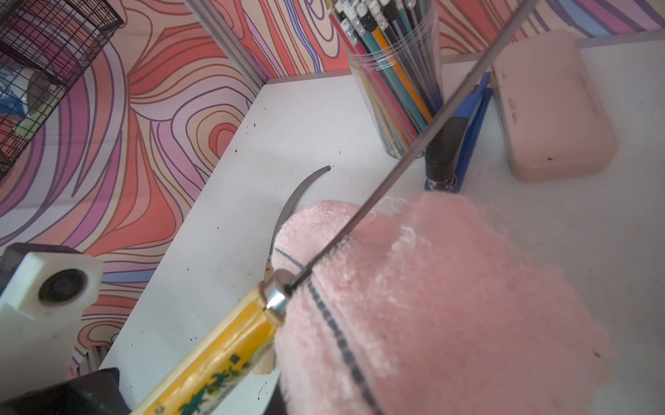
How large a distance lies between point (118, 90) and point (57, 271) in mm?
483

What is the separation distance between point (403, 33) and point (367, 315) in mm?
211

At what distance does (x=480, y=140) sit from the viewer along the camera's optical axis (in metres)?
0.279

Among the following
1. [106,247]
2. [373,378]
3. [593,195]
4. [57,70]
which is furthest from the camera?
[106,247]

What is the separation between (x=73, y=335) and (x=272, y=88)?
0.579m

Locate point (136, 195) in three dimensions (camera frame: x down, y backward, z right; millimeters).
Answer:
(-24, -526, -418)

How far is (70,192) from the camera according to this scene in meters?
0.447

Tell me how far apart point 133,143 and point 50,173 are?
13.8cm

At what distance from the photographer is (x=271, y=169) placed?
0.463 m

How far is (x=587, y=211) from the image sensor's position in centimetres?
20.7

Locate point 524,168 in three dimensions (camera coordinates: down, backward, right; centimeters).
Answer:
(-3.6, -22.5, 19.8)

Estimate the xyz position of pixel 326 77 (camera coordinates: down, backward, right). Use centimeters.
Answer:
(-26.9, -51.7, 1.3)

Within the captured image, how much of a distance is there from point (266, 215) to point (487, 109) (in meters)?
0.355

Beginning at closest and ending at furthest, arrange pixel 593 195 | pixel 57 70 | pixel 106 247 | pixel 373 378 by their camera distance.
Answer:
1. pixel 373 378
2. pixel 593 195
3. pixel 57 70
4. pixel 106 247

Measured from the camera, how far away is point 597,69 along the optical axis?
250mm

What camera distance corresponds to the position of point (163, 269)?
50.7 cm

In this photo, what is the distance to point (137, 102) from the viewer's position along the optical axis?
0.491 m

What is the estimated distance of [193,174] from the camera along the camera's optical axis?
1.997 ft

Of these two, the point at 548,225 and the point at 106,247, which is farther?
the point at 106,247

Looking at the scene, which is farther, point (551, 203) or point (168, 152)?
point (168, 152)

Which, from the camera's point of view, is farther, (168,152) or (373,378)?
(168,152)

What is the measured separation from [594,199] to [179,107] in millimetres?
706

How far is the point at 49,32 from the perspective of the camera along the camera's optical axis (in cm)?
37.7
